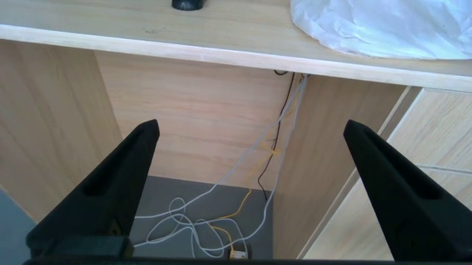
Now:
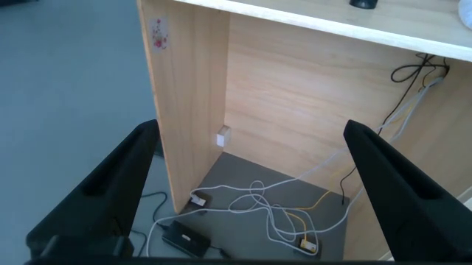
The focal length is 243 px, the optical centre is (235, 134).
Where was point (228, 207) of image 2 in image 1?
[147, 239]
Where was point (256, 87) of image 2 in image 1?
[144, 101]
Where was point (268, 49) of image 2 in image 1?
[141, 58]
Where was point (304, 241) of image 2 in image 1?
[233, 251]
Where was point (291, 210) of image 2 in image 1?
[216, 221]
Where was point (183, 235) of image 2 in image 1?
out of view
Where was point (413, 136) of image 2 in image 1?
[303, 128]
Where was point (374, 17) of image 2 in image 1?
[176, 21]
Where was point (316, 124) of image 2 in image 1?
[218, 128]
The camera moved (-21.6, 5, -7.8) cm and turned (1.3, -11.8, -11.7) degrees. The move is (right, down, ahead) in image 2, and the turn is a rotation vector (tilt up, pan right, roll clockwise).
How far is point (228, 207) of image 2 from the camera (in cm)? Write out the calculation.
Same point in image 1: (147, 239)
Lens distortion: small
With the camera's turn undone = (147, 239) rotated by (-1.3, 11.8, 11.7) degrees = (181, 225)
Shift in x = 181 - 228 = -47 px
Pixels from centre = 181 - 235 = -54 px
Depth = (focal length · move right - pixels from centre · move ahead) / shift = (243 · (-21.6) - (-54) · (-7.8)) / (-47) = (-5248.8 - 421.2) / (-47) = -5670 / (-47) = 120.6 cm
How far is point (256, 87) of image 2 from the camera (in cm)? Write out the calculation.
Same point in image 1: (144, 101)
Lens distortion: small
With the camera's turn undone = (144, 101) rotated by (-1.3, 11.8, 11.7) degrees = (205, 96)
Shift in x = 205 - 256 = -51 px
Pixels from centre = 205 - 235 = -30 px
Depth = (focal length · move right - pixels from centre · move ahead) / shift = (243 · (-21.6) - (-30) · (-7.8)) / (-51) = (-5248.8 - 234) / (-51) = -5482.8 / (-51) = 107.5 cm
